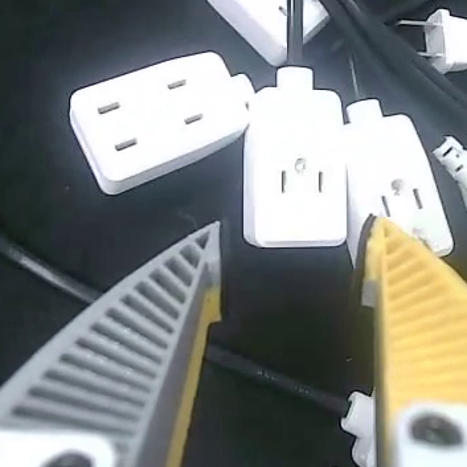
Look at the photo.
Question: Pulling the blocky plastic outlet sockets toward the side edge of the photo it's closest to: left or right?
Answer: left

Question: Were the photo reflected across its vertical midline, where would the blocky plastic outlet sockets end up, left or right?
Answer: right

